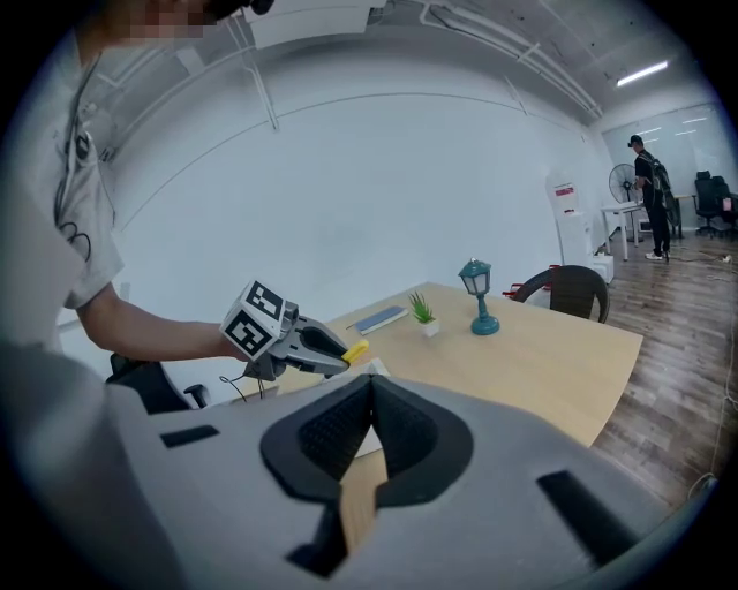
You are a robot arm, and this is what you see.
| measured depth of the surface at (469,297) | 63 cm |
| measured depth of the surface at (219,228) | 85 cm |
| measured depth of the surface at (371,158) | 95 cm |
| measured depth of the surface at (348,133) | 91 cm |
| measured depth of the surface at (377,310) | 89 cm |
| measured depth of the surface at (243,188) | 85 cm |
